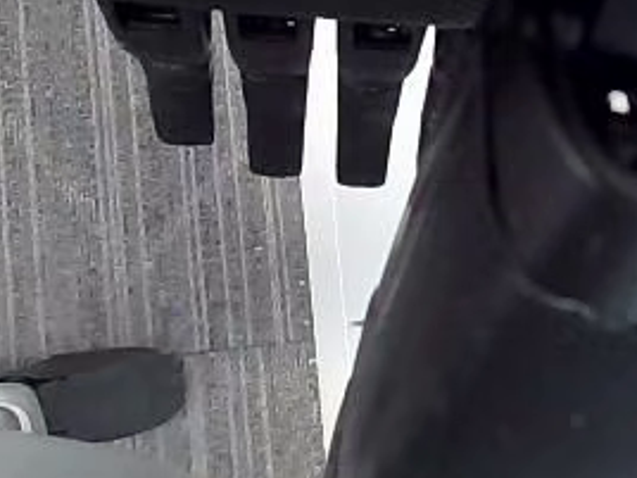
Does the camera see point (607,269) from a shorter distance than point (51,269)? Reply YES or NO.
YES.

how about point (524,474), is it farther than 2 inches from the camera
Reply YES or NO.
YES.

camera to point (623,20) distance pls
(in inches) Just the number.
2

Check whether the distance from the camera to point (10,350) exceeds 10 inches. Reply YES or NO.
YES.

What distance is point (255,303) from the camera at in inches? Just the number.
26

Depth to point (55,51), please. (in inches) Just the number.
24

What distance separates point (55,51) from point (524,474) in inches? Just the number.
24

